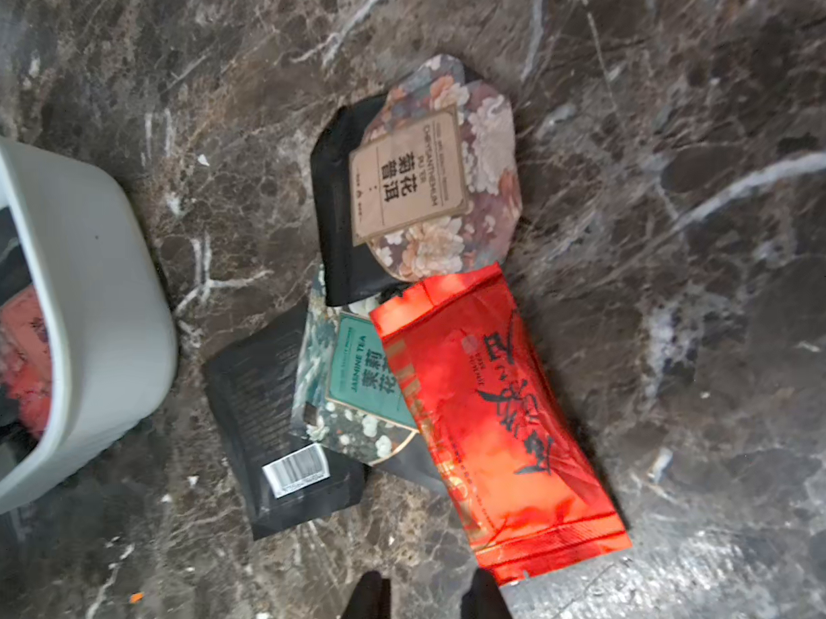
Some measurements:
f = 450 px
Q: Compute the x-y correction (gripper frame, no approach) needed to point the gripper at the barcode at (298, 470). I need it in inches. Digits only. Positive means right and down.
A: -2.3, 2.6
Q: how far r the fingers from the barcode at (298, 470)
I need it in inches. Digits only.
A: 5.3
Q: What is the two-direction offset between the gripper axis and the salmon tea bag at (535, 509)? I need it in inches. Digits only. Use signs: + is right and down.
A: 1.6, 1.4
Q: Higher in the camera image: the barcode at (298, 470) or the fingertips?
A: the barcode at (298, 470)
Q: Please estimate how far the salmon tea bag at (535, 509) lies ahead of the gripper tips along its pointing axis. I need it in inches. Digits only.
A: 2.1
